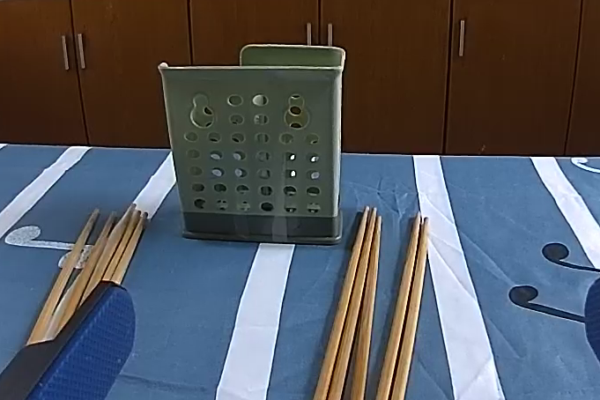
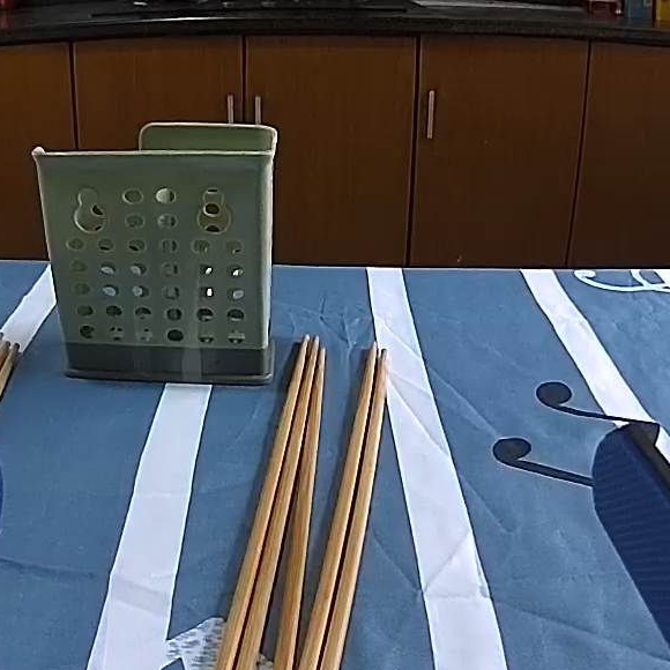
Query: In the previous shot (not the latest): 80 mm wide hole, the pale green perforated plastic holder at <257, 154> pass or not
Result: no
